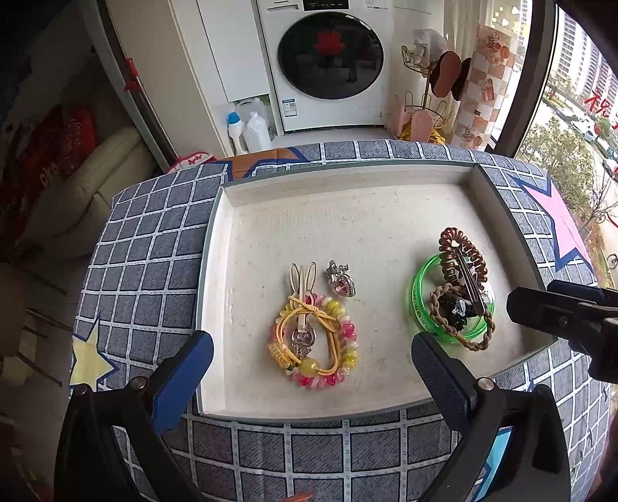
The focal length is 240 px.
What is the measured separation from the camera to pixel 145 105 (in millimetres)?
618

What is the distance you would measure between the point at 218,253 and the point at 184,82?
911 millimetres

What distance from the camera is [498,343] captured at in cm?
15.2

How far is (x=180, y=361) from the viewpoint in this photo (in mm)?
79

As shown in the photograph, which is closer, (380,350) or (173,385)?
(173,385)

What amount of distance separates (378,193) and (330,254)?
0.090 metres

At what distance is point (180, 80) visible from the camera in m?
0.611

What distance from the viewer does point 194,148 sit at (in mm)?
914

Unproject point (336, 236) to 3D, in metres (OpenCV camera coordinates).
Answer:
(0.023, -0.025, 0.218)

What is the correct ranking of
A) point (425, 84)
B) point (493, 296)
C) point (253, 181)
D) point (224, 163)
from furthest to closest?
point (425, 84) → point (224, 163) → point (253, 181) → point (493, 296)

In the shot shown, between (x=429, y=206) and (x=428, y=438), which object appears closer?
(x=428, y=438)

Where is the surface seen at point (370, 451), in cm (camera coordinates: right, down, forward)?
(4.4, 13.9, 13.2)

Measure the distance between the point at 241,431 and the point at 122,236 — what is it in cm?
29.9

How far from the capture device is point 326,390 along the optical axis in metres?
0.157

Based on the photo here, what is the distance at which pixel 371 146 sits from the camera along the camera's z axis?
0.272m

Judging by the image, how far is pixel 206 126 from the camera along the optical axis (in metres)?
0.852

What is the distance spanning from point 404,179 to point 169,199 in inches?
11.83

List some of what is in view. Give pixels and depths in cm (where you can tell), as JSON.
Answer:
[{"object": "washing machine", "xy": [328, 57]}, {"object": "rabbit-ear clip", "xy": [303, 275], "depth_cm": 18.8}, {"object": "wire rack", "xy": [425, 112]}, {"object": "shallow grey-rimmed tray", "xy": [211, 247], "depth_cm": 19.7}, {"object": "brown coil hair tie", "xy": [445, 243]}, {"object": "silver brooch", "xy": [342, 280], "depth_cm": 18.1}]
